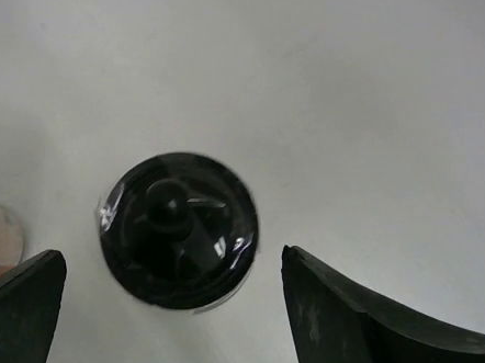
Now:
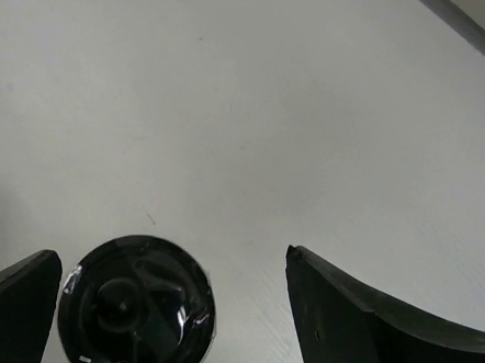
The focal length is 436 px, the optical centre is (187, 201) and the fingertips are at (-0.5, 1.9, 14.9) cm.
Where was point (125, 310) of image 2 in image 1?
[174, 210]
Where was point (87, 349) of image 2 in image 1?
[130, 262]
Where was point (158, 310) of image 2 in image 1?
[202, 225]
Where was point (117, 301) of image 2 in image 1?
[167, 198]
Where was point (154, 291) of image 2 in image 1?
[197, 206]
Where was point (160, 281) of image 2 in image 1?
[204, 197]
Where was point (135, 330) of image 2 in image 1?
[179, 242]
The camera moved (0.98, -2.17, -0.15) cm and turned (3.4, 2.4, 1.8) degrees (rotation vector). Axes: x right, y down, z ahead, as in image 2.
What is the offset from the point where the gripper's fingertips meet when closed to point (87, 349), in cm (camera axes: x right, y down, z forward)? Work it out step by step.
In image 1: (130, 262)
Lens distortion: small
Without the rotation = (130, 262) rotated by (-3.4, -2.4, -1.8) degrees = (113, 291)
Shift in y = 291 - 349 = -58 px
Pixels from centre = 291 - 201 = 90 px
Depth = (focal length * move down - pixels from centre * move ahead) / shift = (436 * (-2.17) - 90 * (-0.15)) / (-58) = (-946.12 - (-13.5)) / (-58) = -932.62 / (-58) = 16.1 cm
Right of the camera = (x - centre x) * depth / focal length = (87 - 187) * 16.1 / 436 = -3.7 cm
Down from the camera = (y - centre y) * depth / focal length = (349 - 201) * 16.1 / 436 = 5.5 cm
Offset = (right, down, depth) - fingertips = (-3.7, 5.5, 16.1) - (-0.5, 1.9, 14.9) = (-3.2, 3.6, 1.2) cm
Between the fingers? no
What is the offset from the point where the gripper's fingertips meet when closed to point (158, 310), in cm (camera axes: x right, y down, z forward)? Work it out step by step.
In image 1: (202, 225)
Lens distortion: small
Without the rotation = (202, 225) rotated by (-3.4, -2.4, -1.8) degrees = (185, 251)
Shift in y = 251 - 310 = -59 px
Pixels from centre = 251 - 201 = 50 px
Depth = (focal length * move down - pixels from centre * move ahead) / shift = (436 * (-2.17) - 50 * (-0.15)) / (-59) = (-946.12 - (-7.5)) / (-59) = -938.62 / (-59) = 15.9 cm
Right of the camera = (x - centre x) * depth / focal length = (158 - 187) * 15.9 / 436 = -1.1 cm
Down from the camera = (y - centre y) * depth / focal length = (310 - 201) * 15.9 / 436 = 4.0 cm
Offset = (right, down, depth) - fingertips = (-1.1, 4.0, 15.9) - (-0.5, 1.9, 14.9) = (-0.6, 2.1, 1.0) cm
Between the fingers? no
